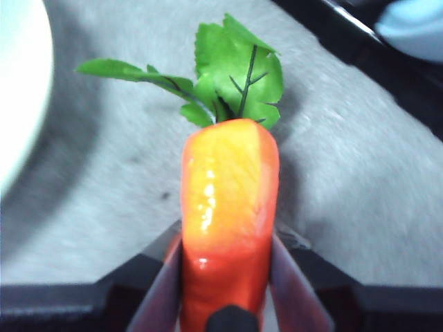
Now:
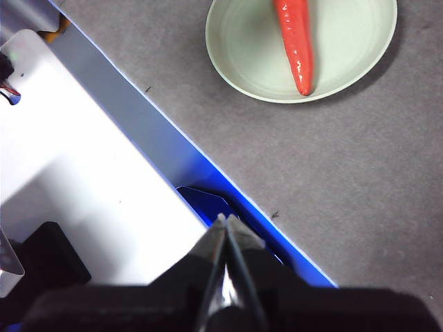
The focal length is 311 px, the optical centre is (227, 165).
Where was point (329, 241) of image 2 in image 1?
out of view
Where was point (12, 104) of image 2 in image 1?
out of view
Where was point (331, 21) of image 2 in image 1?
out of view
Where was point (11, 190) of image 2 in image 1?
out of view
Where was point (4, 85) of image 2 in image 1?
out of view
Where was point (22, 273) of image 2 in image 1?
out of view
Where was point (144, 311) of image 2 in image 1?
on the gripper
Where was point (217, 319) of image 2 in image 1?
on the gripper
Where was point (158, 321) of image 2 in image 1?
on the gripper
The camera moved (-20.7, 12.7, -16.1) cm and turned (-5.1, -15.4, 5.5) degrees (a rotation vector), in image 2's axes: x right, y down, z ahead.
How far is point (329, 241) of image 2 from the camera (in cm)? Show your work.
Match in image 1: out of view, so can't triangulate
Estimated depth ≈ 29.3 cm
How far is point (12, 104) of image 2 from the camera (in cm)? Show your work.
Match in image 1: out of view, so can't triangulate
Estimated depth ≈ 43.6 cm
